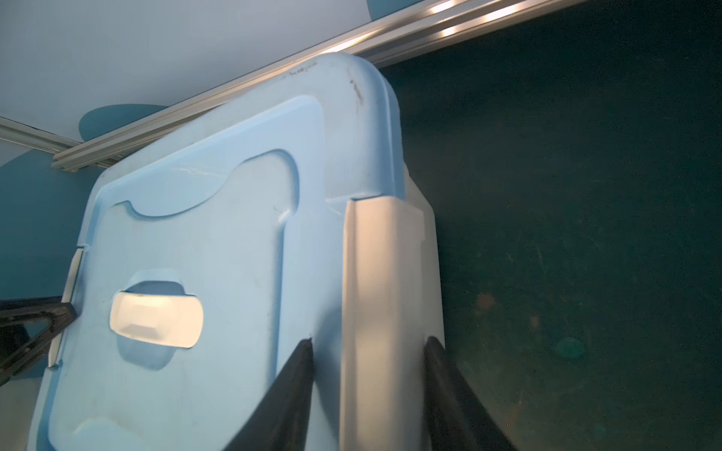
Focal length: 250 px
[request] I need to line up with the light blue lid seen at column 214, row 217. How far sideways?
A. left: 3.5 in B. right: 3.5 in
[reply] A.
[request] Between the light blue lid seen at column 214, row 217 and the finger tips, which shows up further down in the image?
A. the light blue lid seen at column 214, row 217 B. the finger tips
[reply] B.
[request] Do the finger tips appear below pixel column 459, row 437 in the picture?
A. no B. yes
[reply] A.
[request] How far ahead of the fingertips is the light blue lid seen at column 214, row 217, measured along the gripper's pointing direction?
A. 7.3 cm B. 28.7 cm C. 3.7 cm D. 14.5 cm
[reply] A.
